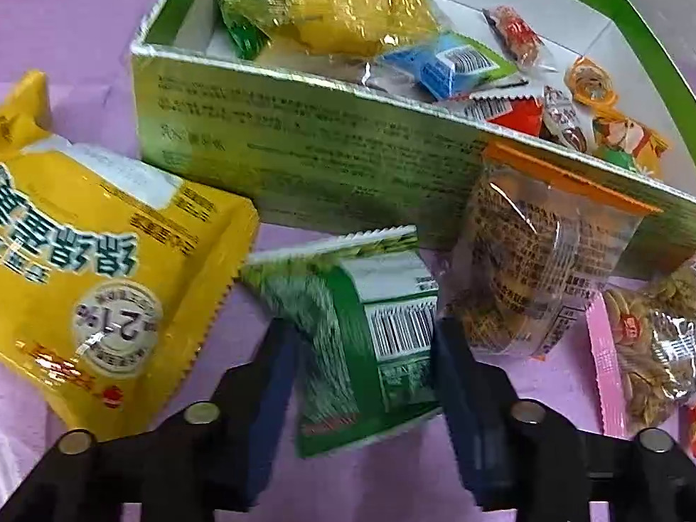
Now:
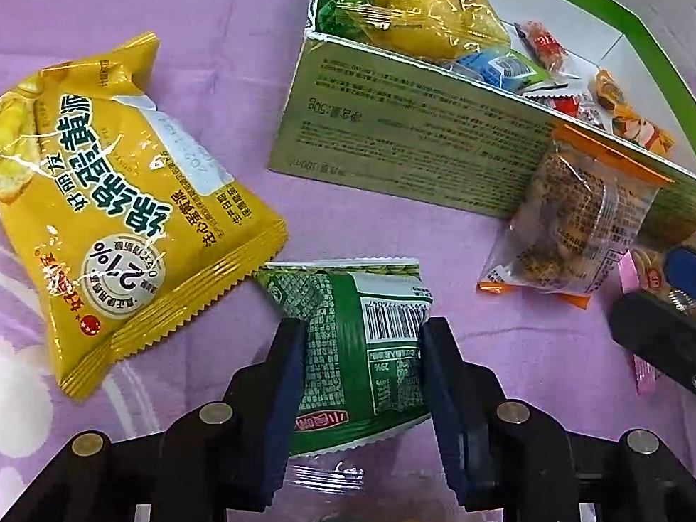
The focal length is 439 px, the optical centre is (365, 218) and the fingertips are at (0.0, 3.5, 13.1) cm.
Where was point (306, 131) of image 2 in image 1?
[168, 160]
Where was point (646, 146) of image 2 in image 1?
[633, 155]
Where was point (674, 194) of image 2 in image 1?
[663, 219]
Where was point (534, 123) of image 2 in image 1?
[458, 141]
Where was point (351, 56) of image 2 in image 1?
[188, 72]
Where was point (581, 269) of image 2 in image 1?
[523, 331]
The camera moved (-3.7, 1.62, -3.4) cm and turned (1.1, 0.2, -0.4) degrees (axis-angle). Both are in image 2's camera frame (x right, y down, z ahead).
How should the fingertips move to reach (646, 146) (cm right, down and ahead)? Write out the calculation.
In image 1: (633, 155)
Lens distortion: too large to triangulate
Estimated depth ≈ 24.4 cm
Right of the camera ≈ 18.5 cm
Down from the camera ≈ -4.7 cm
From the fingertips = (right, down, depth) − fingertips = (18.5, -4.7, 24.4) − (0.0, 3.5, 13.1) = (18.5, -8.2, 11.3) cm
Between the fingers? no
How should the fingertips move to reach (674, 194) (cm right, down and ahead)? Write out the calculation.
In image 1: (663, 219)
Lens distortion: too large to triangulate
Estimated depth ≈ 18.2 cm
Right of the camera ≈ 15.6 cm
Down from the camera ≈ -1.2 cm
From the fingertips = (right, down, depth) − fingertips = (15.6, -1.2, 18.2) − (0.0, 3.5, 13.1) = (15.6, -4.7, 5.1) cm
Between the fingers? no
